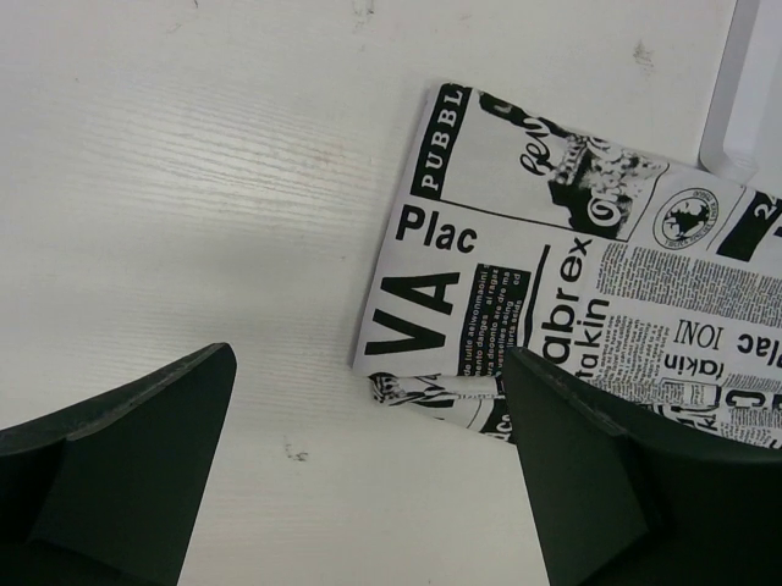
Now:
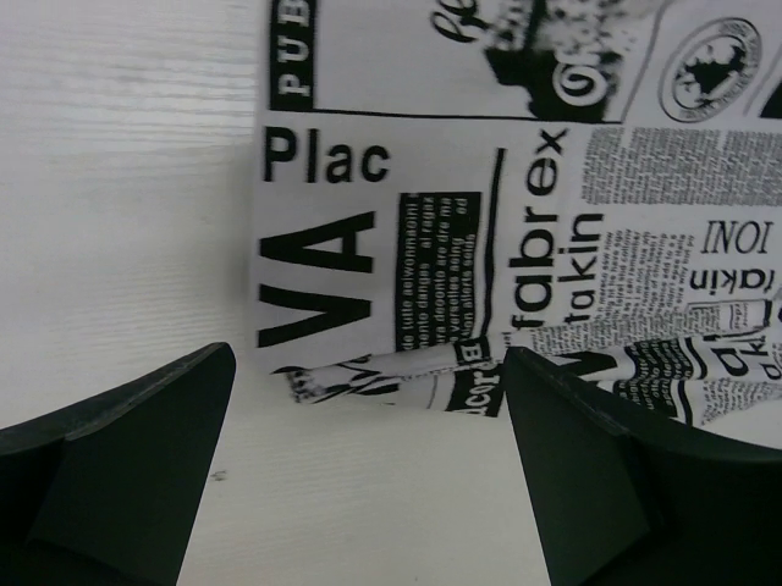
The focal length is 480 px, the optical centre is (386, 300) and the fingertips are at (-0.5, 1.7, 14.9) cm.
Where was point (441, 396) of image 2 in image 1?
[481, 417]
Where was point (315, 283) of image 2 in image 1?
[413, 315]
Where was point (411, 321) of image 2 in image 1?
[470, 355]
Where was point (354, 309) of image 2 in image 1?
[434, 339]
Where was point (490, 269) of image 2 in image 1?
[529, 327]
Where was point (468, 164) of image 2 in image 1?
[525, 251]
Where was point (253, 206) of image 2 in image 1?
[382, 255]
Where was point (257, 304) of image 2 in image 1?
[370, 323]
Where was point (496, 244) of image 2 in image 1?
[535, 310]
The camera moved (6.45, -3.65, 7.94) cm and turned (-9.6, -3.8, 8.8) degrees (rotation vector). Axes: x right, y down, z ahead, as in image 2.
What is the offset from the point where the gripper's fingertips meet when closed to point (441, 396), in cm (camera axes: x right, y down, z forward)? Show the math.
In image 1: (481, 417)
Lens distortion: small
Without the rotation = (481, 417) rotated by (9.6, 3.8, -8.8) degrees = (522, 318)
Disparity in x = 522 - 441 = 81 px
Pixels from centre = 522 - 386 = 136 px
Depth = (focal length * move right - pixels from centre * move ahead) / disparity = (480 * 6.45 - 136 * 7.94) / 81 = (3096 - 1079.84) / 81 = 2016.16 / 81 = 24.9 cm
Right of the camera = (x - centre x) * depth / focal length = (441 - 386) * 24.9 / 480 = 2.9 cm
Down from the camera = (y - centre y) * depth / focal length = (396 - 300) * 24.9 / 480 = 5.0 cm
From the fingertips = (right, down, depth) - fingertips = (2.9, 5.0, 24.9) - (-0.5, 1.7, 14.9) = (3.4, 3.3, 10.0) cm
Between the fingers? no
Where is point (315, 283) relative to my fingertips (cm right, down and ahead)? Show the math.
In image 1: (413, 315)
Lens distortion: small
Without the rotation = (413, 315) rotated by (9.6, 3.8, -8.8) degrees = (441, 227)
Disparity in x = 441 - 315 = 126 px
Pixels from centre = 441 - 386 = 55 px
Depth = (focal length * move right - pixels from centre * move ahead) / disparity = (480 * 6.45 - 55 * 7.94) / 126 = (3096 - 436.7) / 126 = 2659.3 / 126 = 21.1 cm
Right of the camera = (x - centre x) * depth / focal length = (315 - 386) * 21.1 / 480 = -3.1 cm
Down from the camera = (y - centre y) * depth / focal length = (283 - 300) * 21.1 / 480 = -0.7 cm
From the fingertips = (right, down, depth) - fingertips = (-3.1, -0.7, 21.1) - (-0.5, 1.7, 14.9) = (-2.6, -2.4, 6.2) cm
Between the fingers? no
